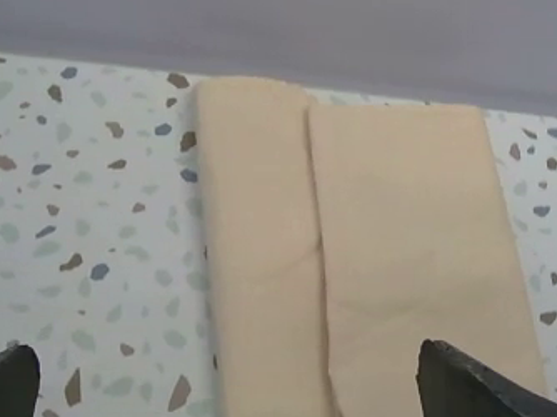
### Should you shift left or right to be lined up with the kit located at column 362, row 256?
Right.

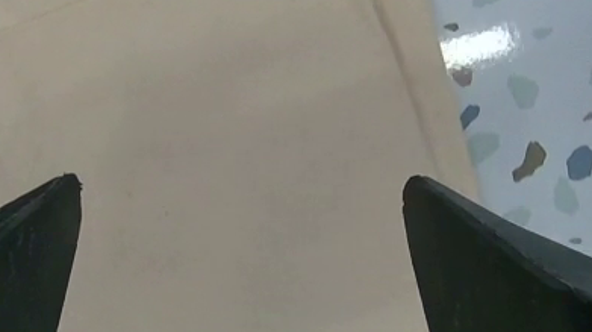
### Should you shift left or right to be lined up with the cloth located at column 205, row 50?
Left.

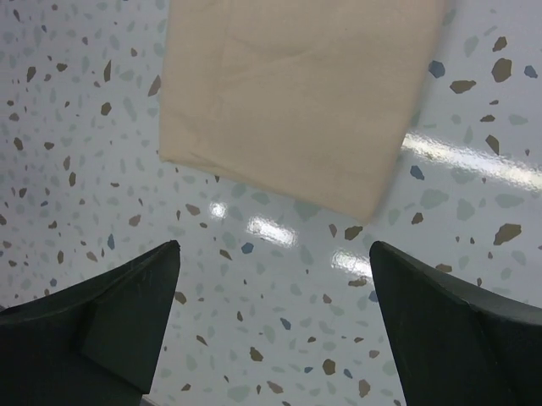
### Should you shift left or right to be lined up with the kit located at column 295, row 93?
Right.

